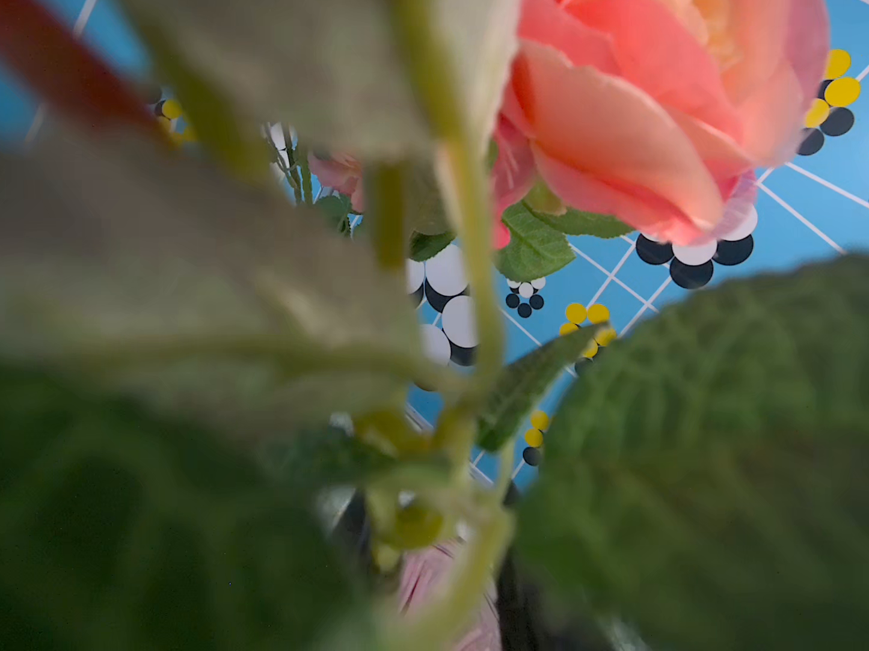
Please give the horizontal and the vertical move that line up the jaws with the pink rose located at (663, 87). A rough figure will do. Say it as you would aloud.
four centimetres right, eight centimetres up
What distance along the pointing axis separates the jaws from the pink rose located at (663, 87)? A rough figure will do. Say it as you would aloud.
one centimetre
